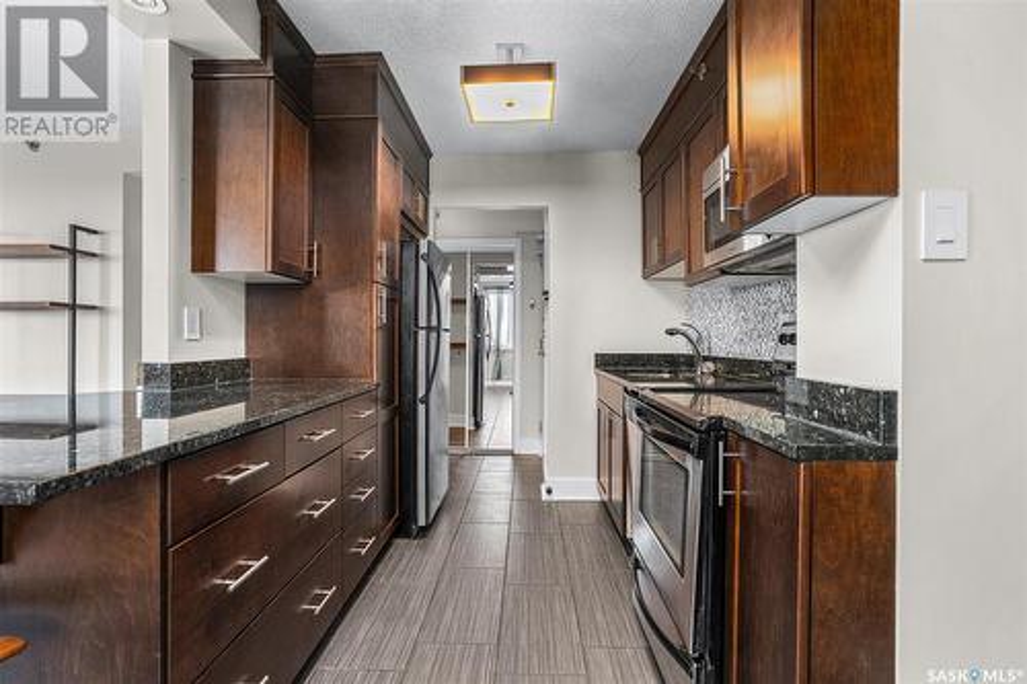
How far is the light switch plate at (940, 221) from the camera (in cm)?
113.0
